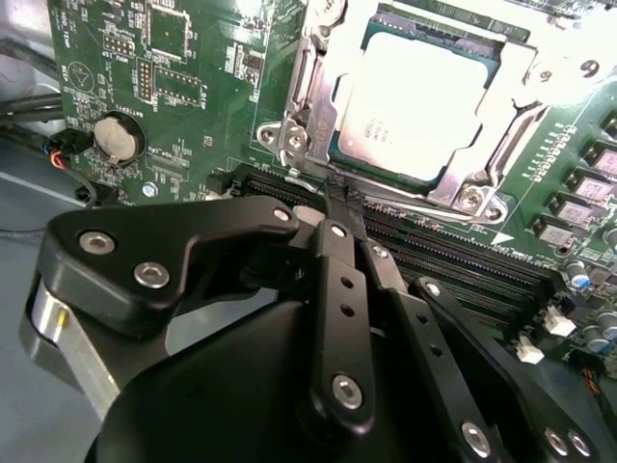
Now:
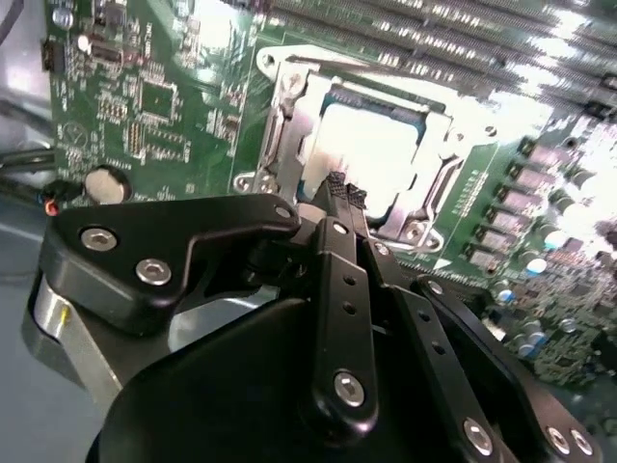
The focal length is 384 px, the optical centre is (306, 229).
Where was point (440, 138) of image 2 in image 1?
[517, 78]
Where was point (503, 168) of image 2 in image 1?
[600, 119]
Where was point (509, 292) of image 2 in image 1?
[584, 277]
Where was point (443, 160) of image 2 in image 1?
[519, 109]
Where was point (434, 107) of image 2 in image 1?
[513, 35]
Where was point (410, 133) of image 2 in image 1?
[477, 73]
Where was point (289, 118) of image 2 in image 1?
[323, 52]
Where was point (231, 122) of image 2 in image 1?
[254, 58]
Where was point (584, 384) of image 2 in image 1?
out of view
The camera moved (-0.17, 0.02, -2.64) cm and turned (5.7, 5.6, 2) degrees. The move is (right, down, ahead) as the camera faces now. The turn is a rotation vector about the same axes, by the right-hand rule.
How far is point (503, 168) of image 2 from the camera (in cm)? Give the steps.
Same point in image 1: (600, 119)
Lens distortion: small
Without the rotation = (600, 119) rotated by (-5.7, -5.6, -2) degrees = (536, 156)
Disparity in x = 536 - 503 = 33 px
Pixels from centre = 536 - 306 = 230 px
Depth = (focal length * move right - pixels from centre * move ahead) / disparity = (384 * (-0.17) - 230 * (-2.64)) / 33 = (-65.28 - (-607.2)) / 33 = 541.92 / 33 = 16.4 cm
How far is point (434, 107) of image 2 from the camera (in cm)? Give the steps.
Same point in image 1: (513, 35)
Lens distortion: small
Without the rotation = (513, 35) rotated by (-5.7, -5.6, -2) degrees = (454, 82)
Disparity in y = 82 - 107 = -25 px
Pixels from centre = 82 - 229 = -147 px
Depth = (focal length * move down - pixels from centre * move ahead) / disparity = (384 * 0.02 - (-147) * (-2.64)) / (-25) = (7.68 - 388.08) / (-25) = -380.4 / (-25) = 15.2 cm
